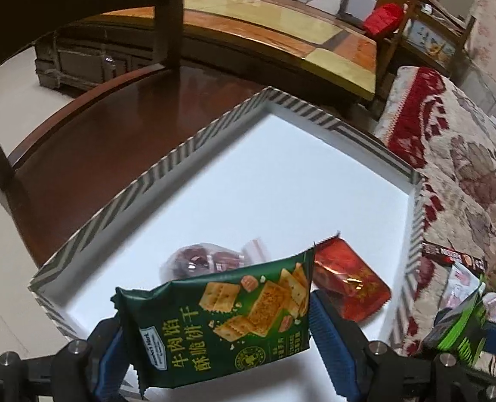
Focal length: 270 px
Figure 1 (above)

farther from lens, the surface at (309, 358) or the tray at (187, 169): tray at (187, 169)
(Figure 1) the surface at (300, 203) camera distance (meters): 0.245
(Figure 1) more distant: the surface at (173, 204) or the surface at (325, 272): surface at (173, 204)
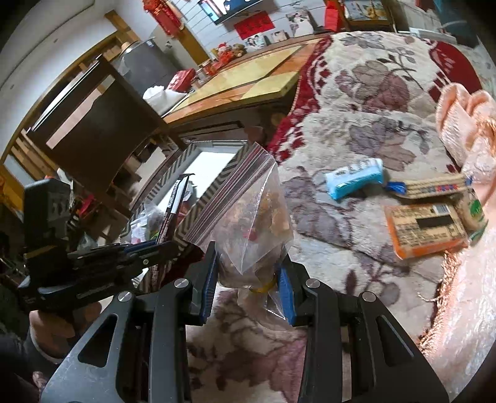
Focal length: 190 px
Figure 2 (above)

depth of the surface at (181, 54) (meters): 2.157
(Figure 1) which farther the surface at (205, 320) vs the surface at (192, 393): surface at (192, 393)
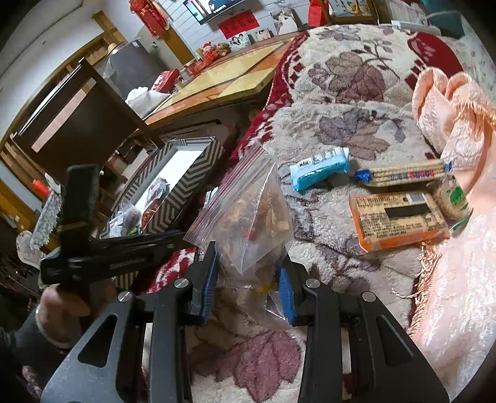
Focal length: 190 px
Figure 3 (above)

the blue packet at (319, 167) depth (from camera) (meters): 0.210
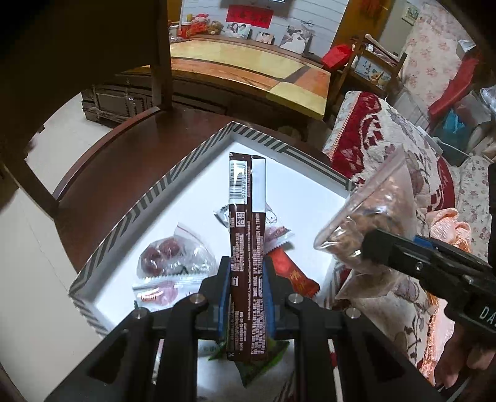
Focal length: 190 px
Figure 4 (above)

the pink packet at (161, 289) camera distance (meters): 0.130
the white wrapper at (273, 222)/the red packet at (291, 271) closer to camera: red packet
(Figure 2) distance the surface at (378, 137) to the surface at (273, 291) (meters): 0.303
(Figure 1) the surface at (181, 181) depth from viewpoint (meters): 0.228
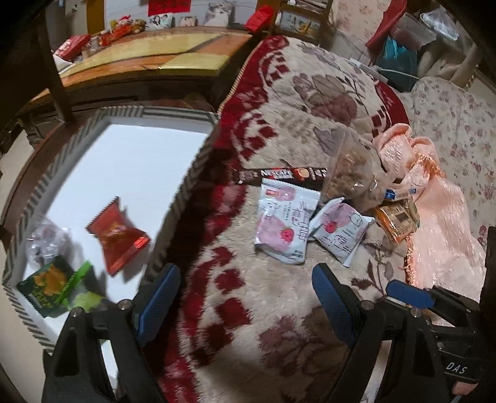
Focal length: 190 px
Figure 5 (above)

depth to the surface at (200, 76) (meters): 0.397
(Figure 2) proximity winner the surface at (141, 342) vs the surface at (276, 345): surface at (141, 342)
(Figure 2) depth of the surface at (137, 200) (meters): 0.578
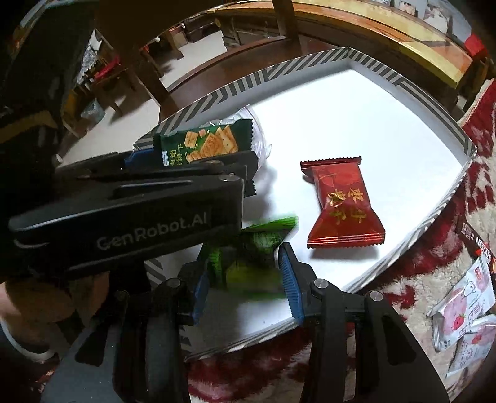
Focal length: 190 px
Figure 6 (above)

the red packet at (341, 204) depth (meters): 0.107
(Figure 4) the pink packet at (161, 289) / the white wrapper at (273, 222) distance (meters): 0.130
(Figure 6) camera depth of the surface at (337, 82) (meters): 0.195
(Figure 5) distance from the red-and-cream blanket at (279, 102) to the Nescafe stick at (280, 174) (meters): 0.244
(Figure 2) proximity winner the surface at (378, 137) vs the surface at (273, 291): surface at (273, 291)
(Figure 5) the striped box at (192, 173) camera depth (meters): 0.182
